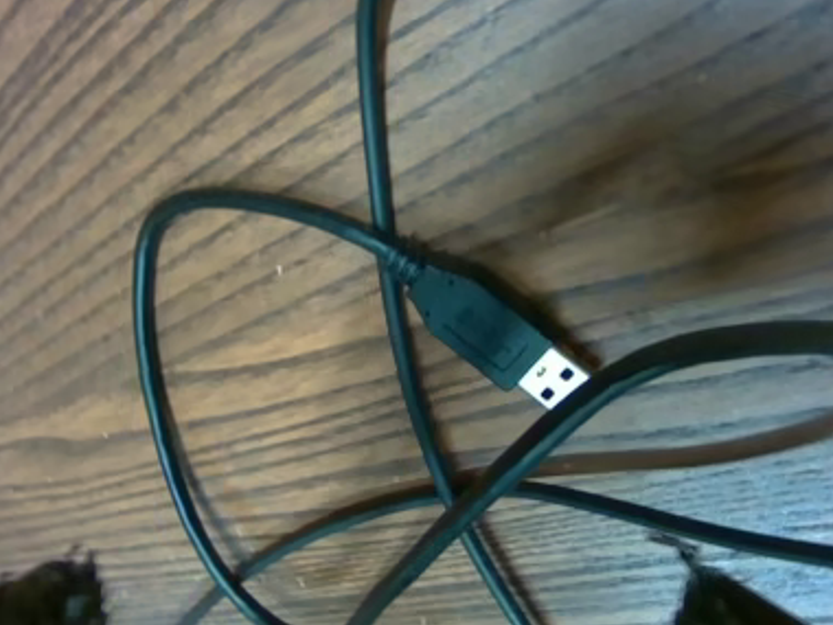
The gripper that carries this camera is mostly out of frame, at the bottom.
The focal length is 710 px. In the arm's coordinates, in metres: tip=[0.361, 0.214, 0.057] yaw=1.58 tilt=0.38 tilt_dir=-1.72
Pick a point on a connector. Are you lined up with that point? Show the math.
Connector: pixel (483, 325)
Going straight down, the gripper lands at: (506, 402)
Error right in the picture ≈ -0.004 m
Error up in the picture ≈ 0.019 m
Picture right, in the arm's axes = (cos(yaw), sin(yaw)) = (cos(1.58), sin(1.58)) = (-0.009, 1.000)
Picture up, in the arm's axes = (-sin(yaw), cos(yaw)) = (-1.000, -0.009)
Move = error right * picture right + error up * picture up = -0.004 * (-0.009, 1.000) + 0.019 * (-1.000, -0.009) = (-0.019, -0.004) m
Goal = tip + move = (0.361, 0.214) + (-0.019, -0.004) = (0.342, 0.210) m
Distance to move = sqrt((-0.019)^2 + (-0.004)^2) = 0.019 m
Lined up (within 0.02 m)? 0.019 < 0.02, so yes
